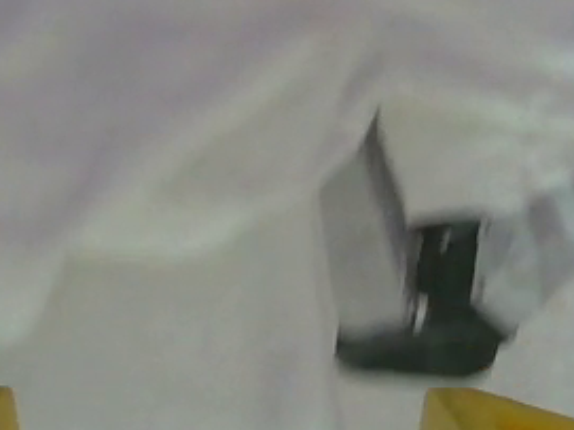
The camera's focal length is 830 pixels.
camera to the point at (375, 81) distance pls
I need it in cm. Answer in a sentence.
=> The distance from the camera to the point at (375, 81) is 28.6 cm.
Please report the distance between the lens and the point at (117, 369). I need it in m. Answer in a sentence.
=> The point at (117, 369) has a depth from the camera of 0.253 m.
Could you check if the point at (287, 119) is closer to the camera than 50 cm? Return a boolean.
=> true
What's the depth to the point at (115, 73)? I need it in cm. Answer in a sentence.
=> The camera sees the point at (115, 73) at a depth of 24.1 cm.
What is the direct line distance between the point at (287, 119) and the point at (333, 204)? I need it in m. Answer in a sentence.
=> The point at (333, 204) lies at a distance from the point at (287, 119) of about 0.034 m.
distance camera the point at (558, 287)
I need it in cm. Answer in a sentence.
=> The point at (558, 287) is at a depth of 33.8 cm.
